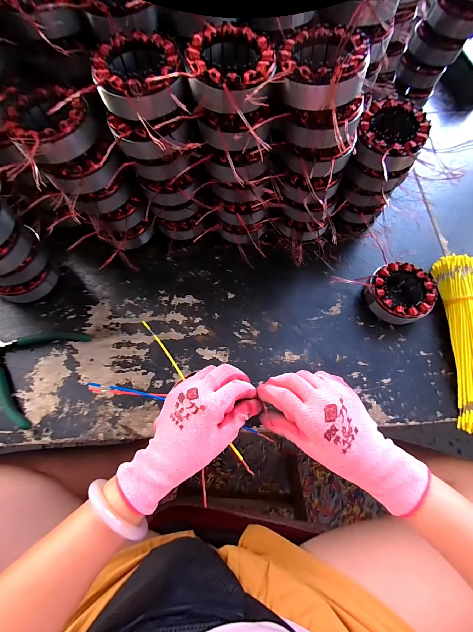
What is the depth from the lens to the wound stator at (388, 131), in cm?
33.4
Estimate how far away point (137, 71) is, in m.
0.245
